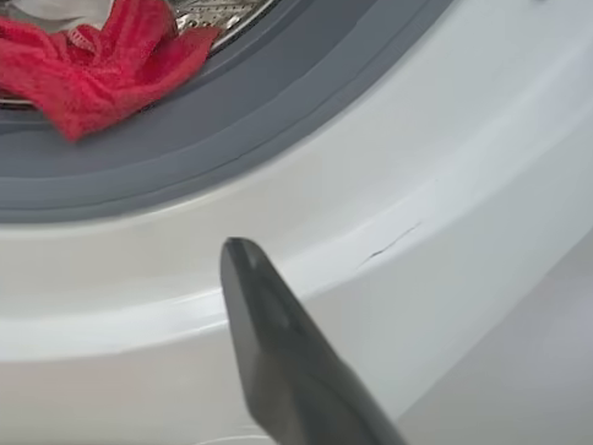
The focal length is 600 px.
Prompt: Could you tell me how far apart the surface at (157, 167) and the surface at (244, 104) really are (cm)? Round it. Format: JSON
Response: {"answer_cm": 5}

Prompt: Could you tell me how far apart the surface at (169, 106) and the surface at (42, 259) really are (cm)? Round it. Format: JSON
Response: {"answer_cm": 10}

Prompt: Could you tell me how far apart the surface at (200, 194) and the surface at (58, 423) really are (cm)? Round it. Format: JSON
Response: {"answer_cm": 18}

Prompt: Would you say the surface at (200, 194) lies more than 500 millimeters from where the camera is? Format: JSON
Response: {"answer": false}

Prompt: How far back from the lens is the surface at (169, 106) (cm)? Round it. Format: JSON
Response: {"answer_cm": 27}

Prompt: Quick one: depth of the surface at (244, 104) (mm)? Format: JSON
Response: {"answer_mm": 259}

